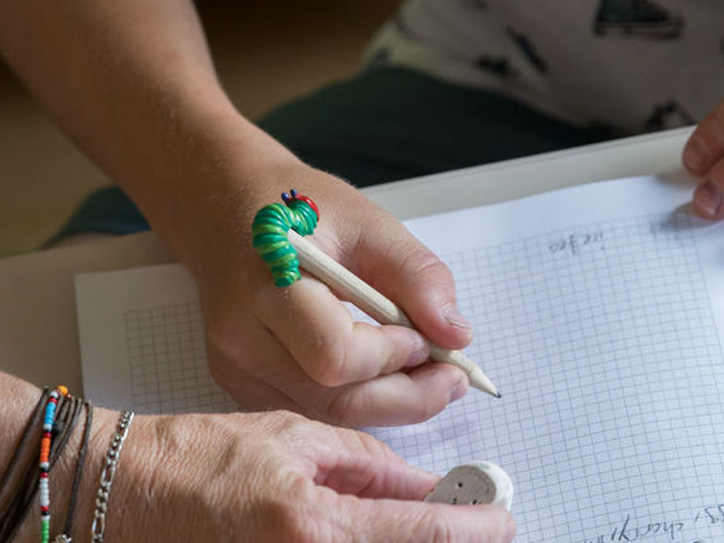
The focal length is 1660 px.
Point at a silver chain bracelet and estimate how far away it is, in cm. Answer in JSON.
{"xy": [102, 513], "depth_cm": 52.8}
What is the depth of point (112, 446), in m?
0.535
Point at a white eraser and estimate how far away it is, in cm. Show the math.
Location: (475, 486)
Endpoints: (431, 489), (511, 483)
Span in pixels = sqrt((511 - 431)^2 + (489 - 483)^2) = 80 px
True span: about 2.6 cm
Distance from the camera = focal length * true span / span in pixels = 1660 * 2.6 / 80 = 54.0 cm
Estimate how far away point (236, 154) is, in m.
0.609
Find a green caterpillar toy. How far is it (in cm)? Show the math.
Location: (279, 234)
Endpoints: (274, 284), (294, 190)
Span in pixels = sqrt((294 - 274)^2 + (284 - 190)^2) = 96 px
True span: about 3.2 cm
Distance from the camera = focal length * true span / span in pixels = 1660 * 3.2 / 96 = 55.3 cm
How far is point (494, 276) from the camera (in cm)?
61.4
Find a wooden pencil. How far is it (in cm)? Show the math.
Location: (378, 307)
Endpoints: (289, 241), (501, 396)
Span in pixels = sqrt((501 - 289)^2 + (396 - 241)^2) = 263 px
True span: about 8.9 cm
Distance from the camera = focal length * true span / span in pixels = 1660 * 8.9 / 263 = 56.2 cm
